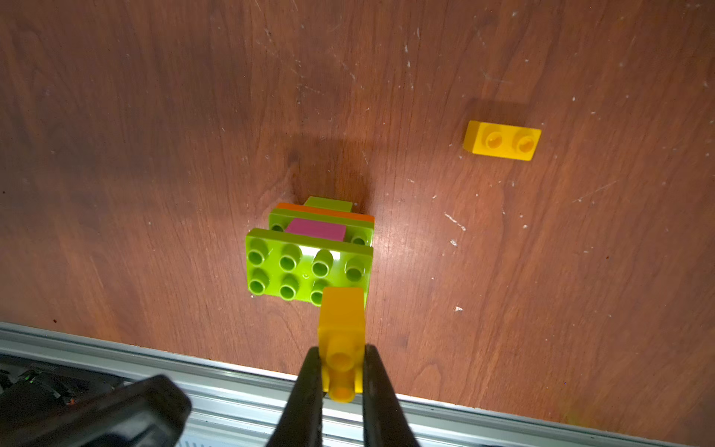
**Question:** Could you estimate how far the yellow brick @ <343, 320> is from the camera?
**Answer:** 3.3 inches

**Question:** distance from camera to pixel <416, 421>?
**Answer:** 10.1 inches

**Question:** Can you tell me whether pixel <300, 228> or pixel <505, 225> is closer to the camera?
**Answer:** pixel <300, 228>

